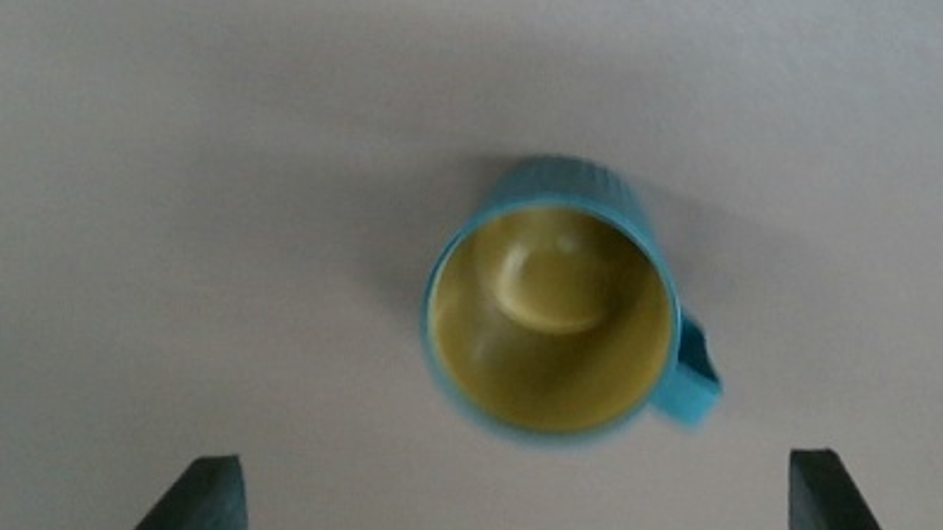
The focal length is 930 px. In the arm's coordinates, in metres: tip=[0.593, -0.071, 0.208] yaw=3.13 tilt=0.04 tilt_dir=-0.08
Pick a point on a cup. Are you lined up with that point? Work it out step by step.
Cup: at (555, 325)
Going straight down, the gripper lands at: (567, 226)
Gap right in the picture: about -0.006 m
Gap up in the picture: about -0.041 m
Picture right, in the arm's axes = (cos(yaw), sin(yaw)) = (cos(3.13), sin(3.13)) = (-1.000, 0.012)
Picture up, in the arm's axes = (-sin(yaw), cos(yaw)) = (-0.012, -1.000)
Move = gap right * picture right + gap up * picture up = -0.006 * (-1.000, 0.012) + (-0.041) * (-0.012, -1.000) = (0.006, 0.041) m
New position = tip + move = (0.593, -0.071) + (0.006, 0.041) = (0.599, -0.030) m
Length of the move = sqrt(0.006^2 + 0.041^2) = 0.041 m
Lined up (within 0.02 m)? 0.041 >= 0.02, so no
